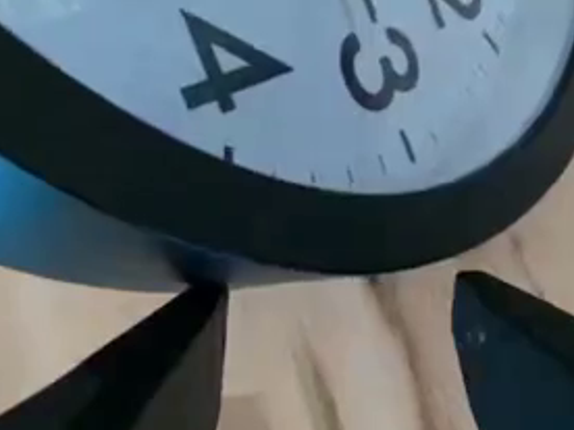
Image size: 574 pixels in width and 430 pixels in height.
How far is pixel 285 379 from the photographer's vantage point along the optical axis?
241mm

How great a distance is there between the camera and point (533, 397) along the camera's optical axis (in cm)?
8.1

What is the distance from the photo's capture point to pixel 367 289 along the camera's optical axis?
0.753 feet

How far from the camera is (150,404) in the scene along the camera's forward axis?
0.212 feet

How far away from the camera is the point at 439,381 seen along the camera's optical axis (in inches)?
8.91

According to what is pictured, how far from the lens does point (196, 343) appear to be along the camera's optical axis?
0.264 ft

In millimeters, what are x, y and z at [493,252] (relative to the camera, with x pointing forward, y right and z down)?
(217, 66, 12)

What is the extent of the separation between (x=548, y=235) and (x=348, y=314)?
0.07 metres

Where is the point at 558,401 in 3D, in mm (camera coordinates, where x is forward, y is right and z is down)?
(75, 30, 21)

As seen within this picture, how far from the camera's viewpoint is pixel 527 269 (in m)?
0.21

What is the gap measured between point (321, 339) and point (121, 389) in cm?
17.3

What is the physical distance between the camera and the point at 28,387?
0.27 metres

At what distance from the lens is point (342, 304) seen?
23.2cm

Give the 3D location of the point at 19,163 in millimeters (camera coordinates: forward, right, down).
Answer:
(61, -24, -5)
